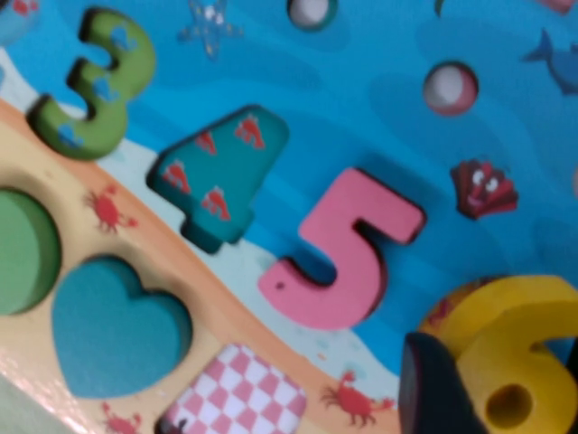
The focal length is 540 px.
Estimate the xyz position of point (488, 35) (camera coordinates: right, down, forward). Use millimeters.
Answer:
(47, -43, 127)

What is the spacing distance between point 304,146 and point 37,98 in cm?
7.4

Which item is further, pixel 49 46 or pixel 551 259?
pixel 49 46

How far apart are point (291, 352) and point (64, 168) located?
0.251 feet

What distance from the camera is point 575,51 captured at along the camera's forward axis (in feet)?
0.405

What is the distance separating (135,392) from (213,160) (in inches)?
2.45

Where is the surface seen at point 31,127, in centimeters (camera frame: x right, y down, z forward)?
(-6.7, -2.6, 14.8)

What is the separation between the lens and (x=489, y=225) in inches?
5.01

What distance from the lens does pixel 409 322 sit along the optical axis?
13.2cm

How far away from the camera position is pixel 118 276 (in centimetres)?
13.7

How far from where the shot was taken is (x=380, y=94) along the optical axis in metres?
0.131

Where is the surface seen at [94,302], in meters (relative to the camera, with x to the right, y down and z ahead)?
(-0.047, 0.020, 0.138)

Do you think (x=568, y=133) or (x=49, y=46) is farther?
(x=49, y=46)

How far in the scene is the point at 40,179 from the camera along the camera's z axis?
0.147 m

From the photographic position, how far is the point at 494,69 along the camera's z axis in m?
0.127

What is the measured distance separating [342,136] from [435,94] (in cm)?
2.4

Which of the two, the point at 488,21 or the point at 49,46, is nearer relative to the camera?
the point at 488,21

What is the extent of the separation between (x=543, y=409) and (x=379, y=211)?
0.052 metres

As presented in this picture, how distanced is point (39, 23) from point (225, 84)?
0.181 ft

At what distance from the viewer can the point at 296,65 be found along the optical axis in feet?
0.440

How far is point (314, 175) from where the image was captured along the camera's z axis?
0.134m
